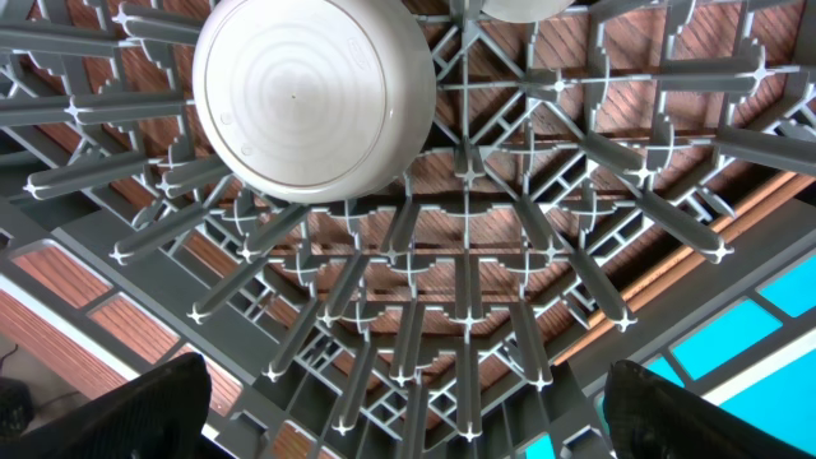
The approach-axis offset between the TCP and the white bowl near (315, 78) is 11.3 cm.
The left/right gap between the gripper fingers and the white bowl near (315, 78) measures 3.9 cm to the left.
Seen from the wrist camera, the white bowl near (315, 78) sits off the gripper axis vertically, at 5.3 cm up.
